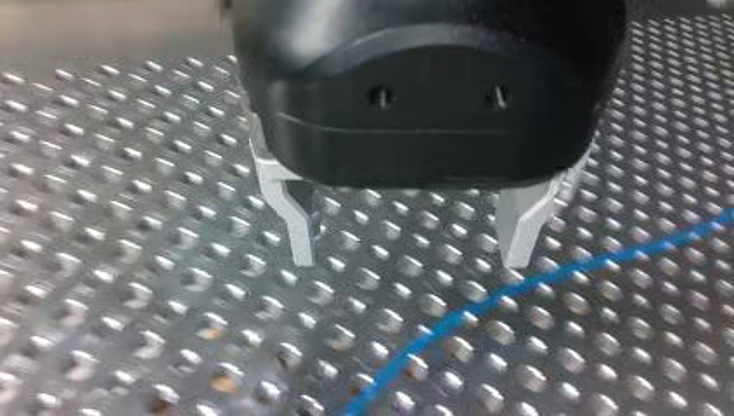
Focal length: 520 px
**Question:** Find the distance between the surface at (92, 25) and the camera.
**Answer:** Roughly 10.8 inches.

**Question:** What's farther from the viewpoint: the surface at (92, 167) or the surface at (57, 293)?
**Answer:** The surface at (92, 167).

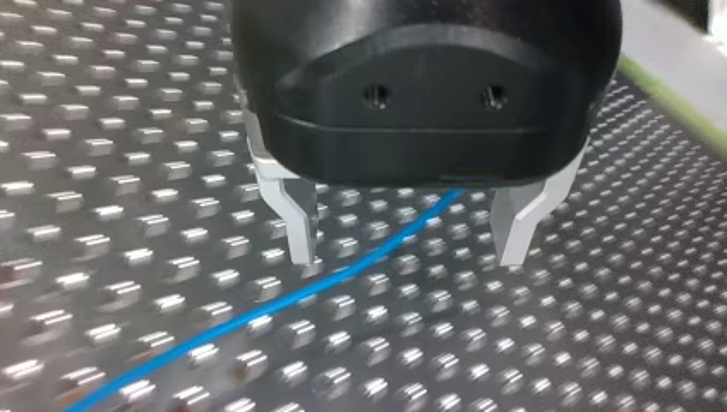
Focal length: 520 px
**Question:** Find the distance between the surface at (316, 306) and the camera.
**Answer:** Roughly 7.3 inches.

**Question:** What's farther from the viewpoint: the surface at (228, 141) or the surface at (132, 237)?
**Answer:** The surface at (228, 141).

